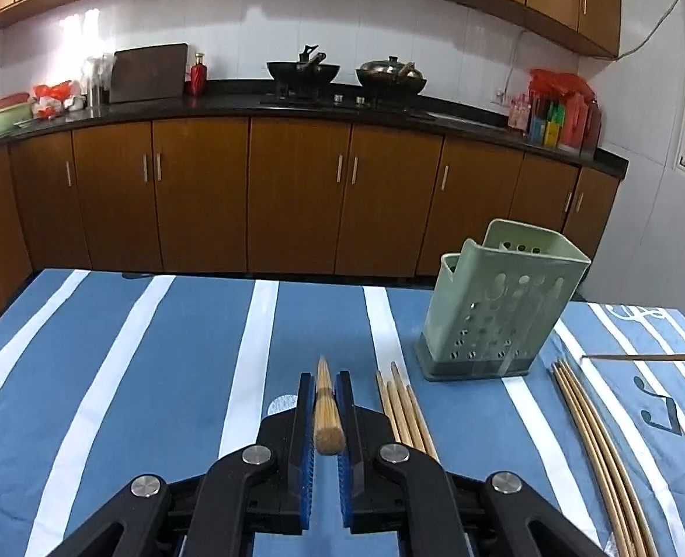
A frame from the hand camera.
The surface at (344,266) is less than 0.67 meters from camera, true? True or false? false
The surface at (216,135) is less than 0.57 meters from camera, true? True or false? false
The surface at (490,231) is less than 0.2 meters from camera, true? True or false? false
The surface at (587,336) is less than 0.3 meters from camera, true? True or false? false
